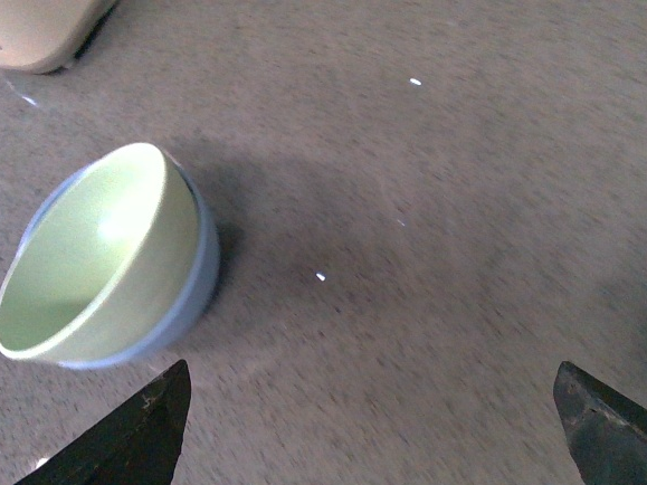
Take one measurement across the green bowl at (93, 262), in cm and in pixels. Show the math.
Real span ≈ 11.8 cm
Edge pixels: (22, 359), (180, 175)
Apparent span = √((180 − 22)² + (359 − 175)²) = 243 px
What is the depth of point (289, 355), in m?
0.272
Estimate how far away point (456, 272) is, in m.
0.261
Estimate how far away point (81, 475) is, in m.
0.065
